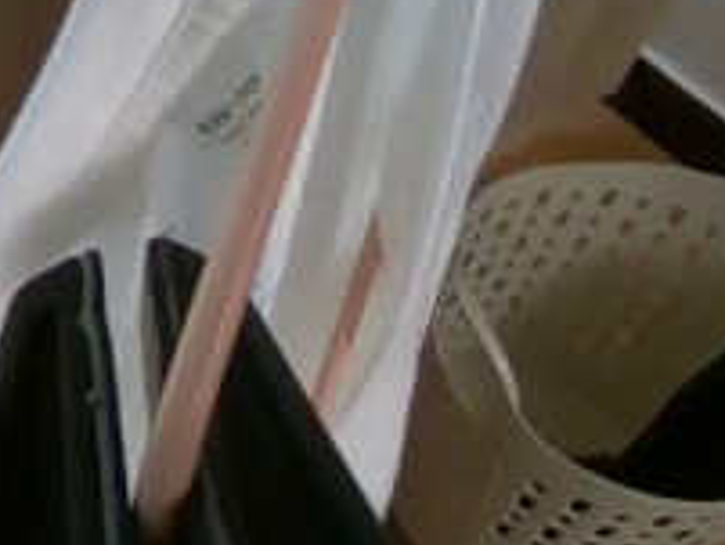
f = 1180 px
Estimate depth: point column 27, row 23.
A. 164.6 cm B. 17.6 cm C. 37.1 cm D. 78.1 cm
D
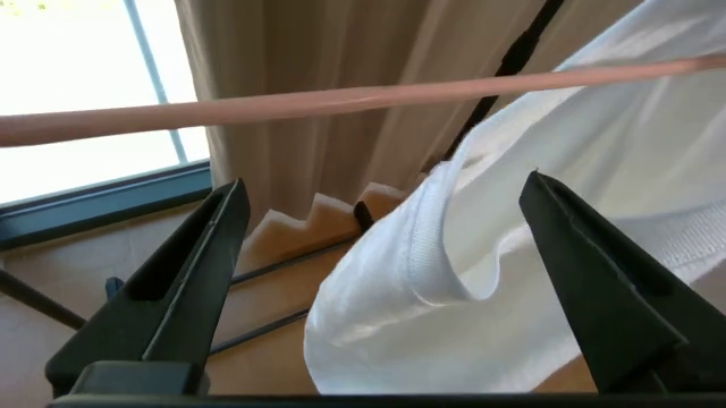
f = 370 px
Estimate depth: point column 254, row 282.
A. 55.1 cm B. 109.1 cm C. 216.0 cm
B
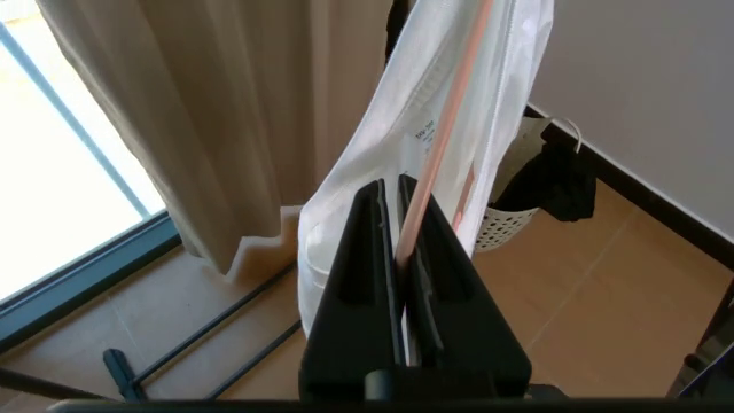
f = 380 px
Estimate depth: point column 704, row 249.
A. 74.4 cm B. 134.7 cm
B
